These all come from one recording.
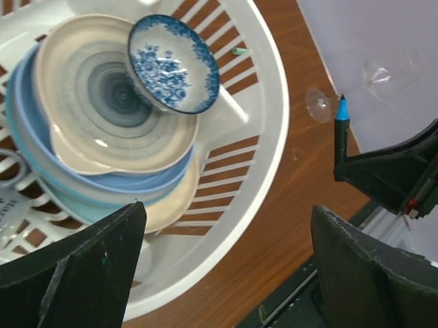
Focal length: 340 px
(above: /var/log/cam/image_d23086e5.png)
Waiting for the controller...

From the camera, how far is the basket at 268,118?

About 40.8 centimeters from the camera.

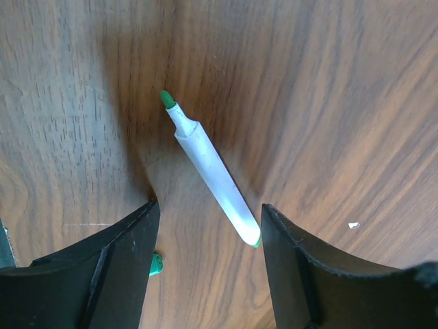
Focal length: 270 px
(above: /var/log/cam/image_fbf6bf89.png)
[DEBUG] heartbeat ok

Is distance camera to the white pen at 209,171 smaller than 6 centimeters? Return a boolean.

False

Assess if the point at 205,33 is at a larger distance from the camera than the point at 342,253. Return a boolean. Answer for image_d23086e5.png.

True

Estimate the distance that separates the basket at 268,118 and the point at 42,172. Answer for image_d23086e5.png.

Just about 24.5 centimeters.

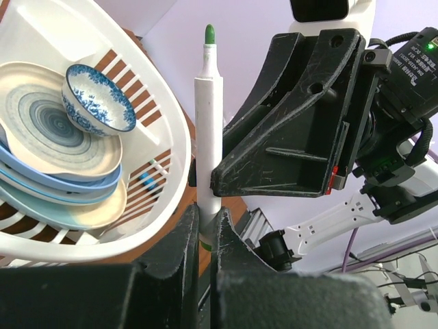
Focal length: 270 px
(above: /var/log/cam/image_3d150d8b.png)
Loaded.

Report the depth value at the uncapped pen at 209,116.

That's 11.5 centimeters.

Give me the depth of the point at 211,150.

Somewhere near 12.2 centimeters.

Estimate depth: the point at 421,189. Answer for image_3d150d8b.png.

That's 42.2 centimeters.

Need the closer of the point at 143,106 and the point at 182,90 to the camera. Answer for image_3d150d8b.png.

Pretty sure it's the point at 143,106.

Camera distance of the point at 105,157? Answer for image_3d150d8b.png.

The depth is 40.9 centimeters.

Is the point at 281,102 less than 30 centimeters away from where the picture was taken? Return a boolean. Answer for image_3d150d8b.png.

True

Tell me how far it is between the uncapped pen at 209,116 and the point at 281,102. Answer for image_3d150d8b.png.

It's about 5.4 centimeters.

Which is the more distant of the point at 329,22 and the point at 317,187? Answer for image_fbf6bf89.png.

The point at 317,187 is the farther one.

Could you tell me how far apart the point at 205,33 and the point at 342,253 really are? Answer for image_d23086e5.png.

Estimated: 42.1 centimeters.

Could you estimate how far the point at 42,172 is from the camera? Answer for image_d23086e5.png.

Maybe 30.6 centimeters.

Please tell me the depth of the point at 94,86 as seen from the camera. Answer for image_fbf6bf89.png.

I'd say 10.7 centimeters.

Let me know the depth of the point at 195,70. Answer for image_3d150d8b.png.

Approximately 91.6 centimeters.

